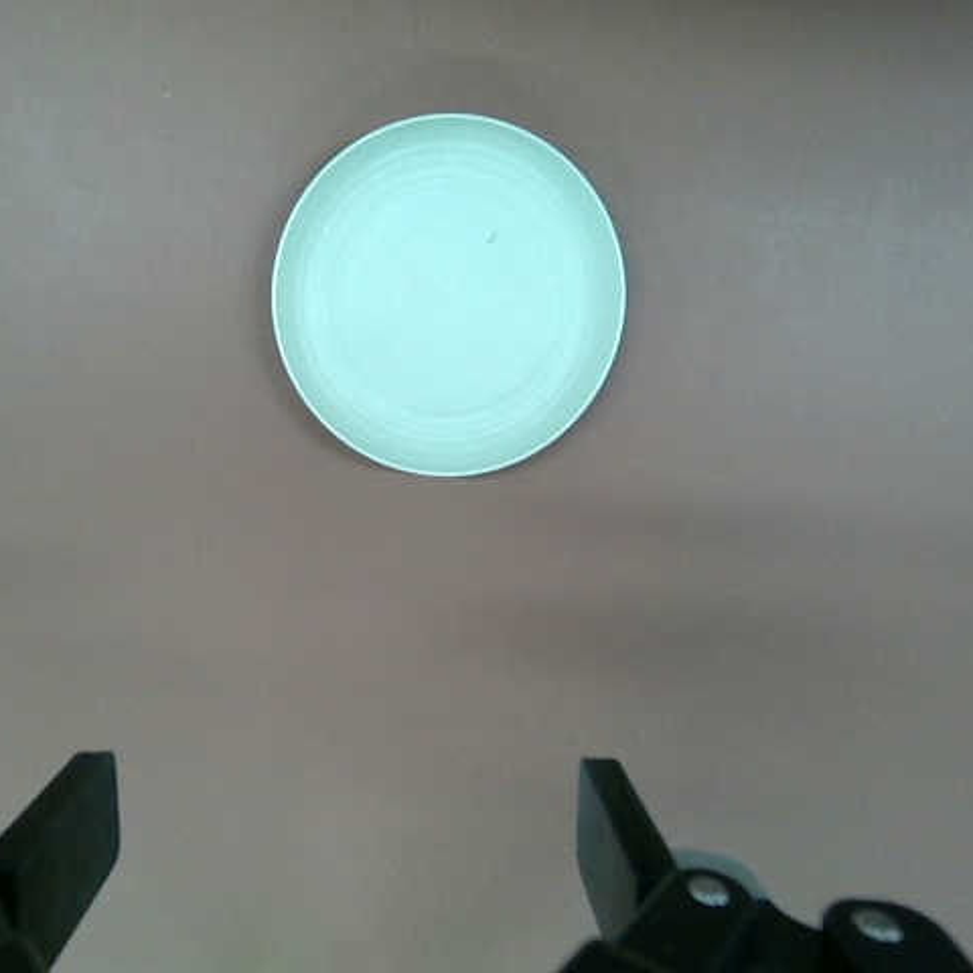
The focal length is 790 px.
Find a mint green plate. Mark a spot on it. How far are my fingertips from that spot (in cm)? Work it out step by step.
Where the fingertips would meet: pixel (354, 775), depth ~ 16.4 cm
Mint green plate: pixel (448, 288), depth ~ 51.6 cm
Forward = object depth - fingertip depth = 51.6 - 16.4 = 35.2 cm
Right of the fingertips ~ 3.9 cm
Down from the fingertips ~ -19.2 cm
Distance = sqrt(forward**2 + right**2 + down**2) = sqrt(35.2**2 + 3.9**2 + (-19.2)**2) = 40.3 cm
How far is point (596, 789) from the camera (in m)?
0.134
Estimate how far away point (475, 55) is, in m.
0.491
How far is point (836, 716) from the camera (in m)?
0.594
